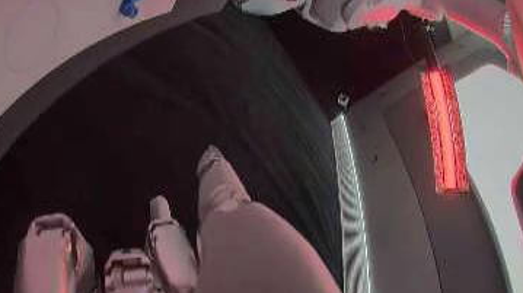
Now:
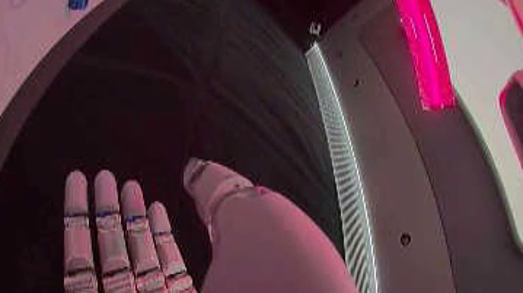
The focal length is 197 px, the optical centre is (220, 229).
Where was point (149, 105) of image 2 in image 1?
[174, 129]
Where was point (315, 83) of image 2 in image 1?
[336, 153]
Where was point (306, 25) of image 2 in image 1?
[335, 95]
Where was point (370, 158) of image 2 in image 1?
[380, 235]
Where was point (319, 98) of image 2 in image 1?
[338, 168]
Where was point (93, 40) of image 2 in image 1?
[136, 52]
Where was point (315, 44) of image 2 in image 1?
[341, 115]
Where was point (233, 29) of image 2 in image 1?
[266, 83]
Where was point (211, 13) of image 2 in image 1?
[248, 62]
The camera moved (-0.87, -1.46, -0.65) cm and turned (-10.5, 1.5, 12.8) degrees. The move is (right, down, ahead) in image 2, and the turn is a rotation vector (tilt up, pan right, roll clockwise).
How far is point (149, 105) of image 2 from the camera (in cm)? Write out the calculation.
In image 1: (174, 129)
Lens distortion: too large to triangulate
Depth: about 58.4 cm
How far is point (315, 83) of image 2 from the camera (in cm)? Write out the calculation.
In image 1: (336, 153)
Lens distortion: too large to triangulate
Depth: about 170.7 cm
